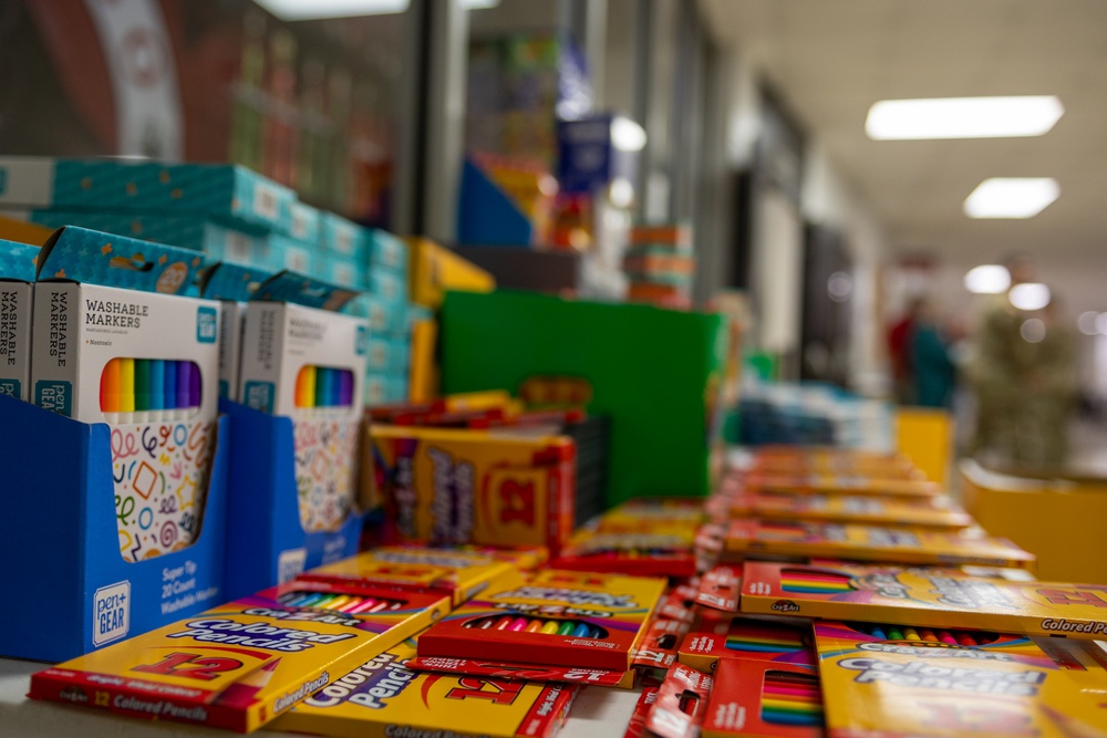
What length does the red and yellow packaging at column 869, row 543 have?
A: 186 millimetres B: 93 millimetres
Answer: A: 186 millimetres
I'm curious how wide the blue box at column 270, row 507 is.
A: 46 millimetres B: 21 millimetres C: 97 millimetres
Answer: C: 97 millimetres
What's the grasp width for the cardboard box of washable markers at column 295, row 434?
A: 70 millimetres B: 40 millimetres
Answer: A: 70 millimetres
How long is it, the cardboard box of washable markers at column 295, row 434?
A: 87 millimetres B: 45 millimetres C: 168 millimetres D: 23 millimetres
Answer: C: 168 millimetres
